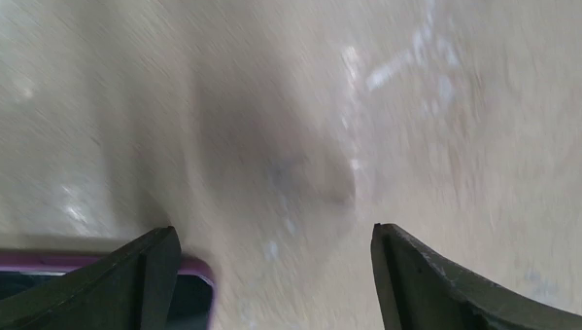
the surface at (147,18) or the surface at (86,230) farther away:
the surface at (86,230)
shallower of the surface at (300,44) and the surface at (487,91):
the surface at (300,44)
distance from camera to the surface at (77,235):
14cm
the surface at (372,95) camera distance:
15cm
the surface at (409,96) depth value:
15cm
